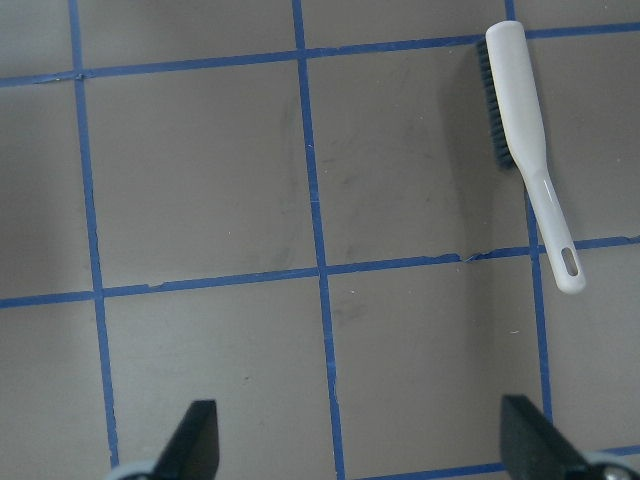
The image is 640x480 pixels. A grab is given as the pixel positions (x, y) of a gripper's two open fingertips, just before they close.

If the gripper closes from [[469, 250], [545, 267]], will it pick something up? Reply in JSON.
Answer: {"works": false, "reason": "finger_hits_object"}

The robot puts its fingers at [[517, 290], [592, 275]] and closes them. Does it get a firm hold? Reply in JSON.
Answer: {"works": false, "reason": "off_balance"}

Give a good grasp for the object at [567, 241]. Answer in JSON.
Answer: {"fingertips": [[491, 170], [551, 151]]}

